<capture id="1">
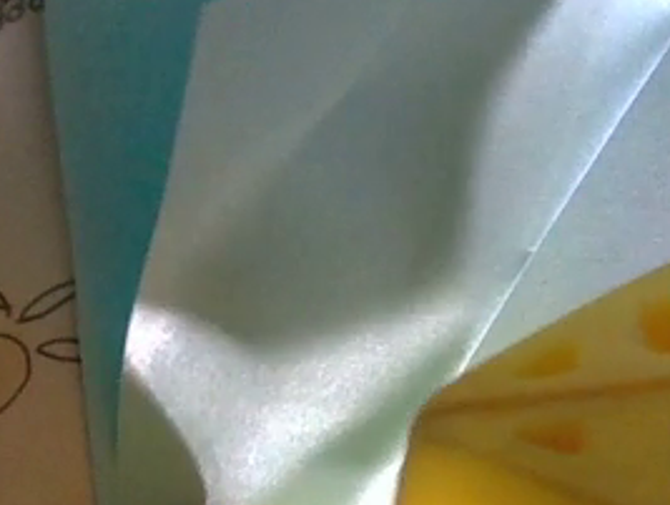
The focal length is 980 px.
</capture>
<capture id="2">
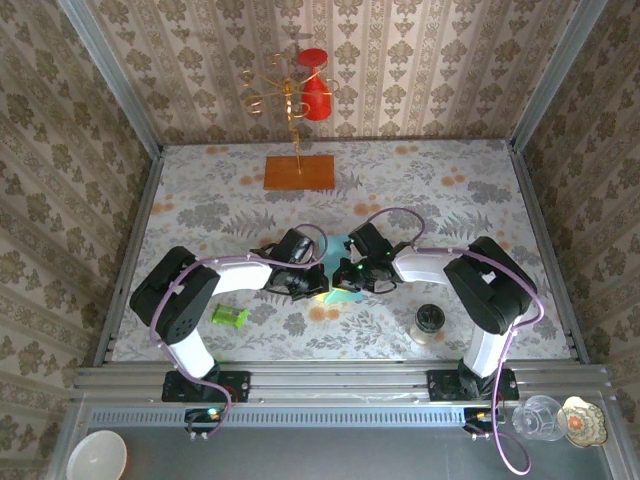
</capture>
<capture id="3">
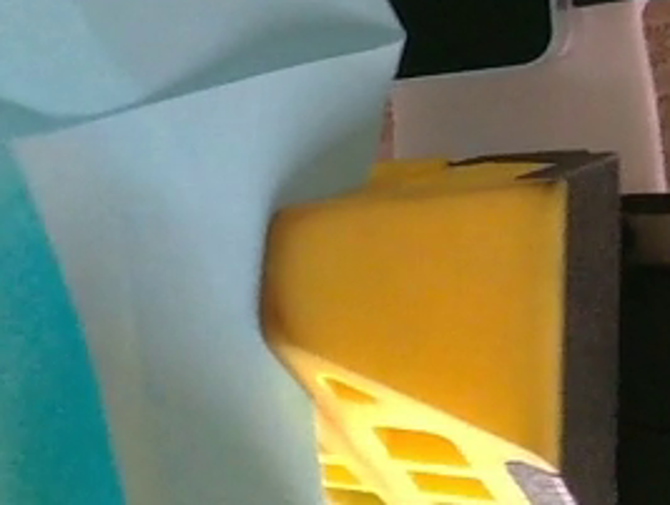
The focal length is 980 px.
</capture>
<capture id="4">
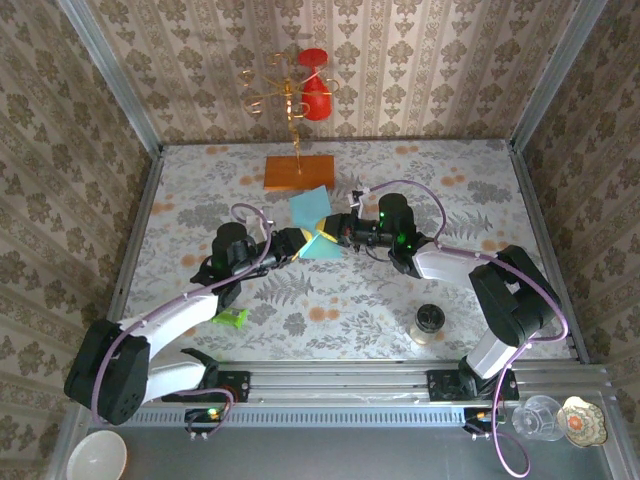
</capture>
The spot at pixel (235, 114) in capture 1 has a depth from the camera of 7.5 centimeters.
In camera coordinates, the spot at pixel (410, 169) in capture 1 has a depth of 9.0 centimeters.
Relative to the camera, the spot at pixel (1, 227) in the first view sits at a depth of 6.6 centimeters.
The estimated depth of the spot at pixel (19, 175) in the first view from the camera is 6.5 centimeters.
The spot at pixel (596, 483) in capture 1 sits 7.7 centimeters from the camera.
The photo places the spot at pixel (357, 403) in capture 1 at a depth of 9.8 centimeters.
